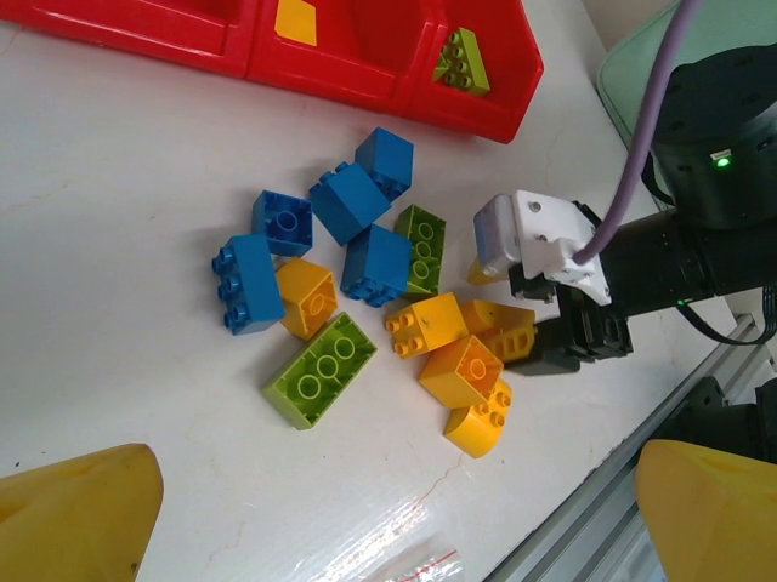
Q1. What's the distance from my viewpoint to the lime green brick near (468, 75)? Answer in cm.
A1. about 41.9 cm

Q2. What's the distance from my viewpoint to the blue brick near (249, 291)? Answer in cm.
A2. about 24.6 cm

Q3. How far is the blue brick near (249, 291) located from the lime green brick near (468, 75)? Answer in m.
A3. about 0.293 m

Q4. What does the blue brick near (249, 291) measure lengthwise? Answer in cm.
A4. about 5.0 cm

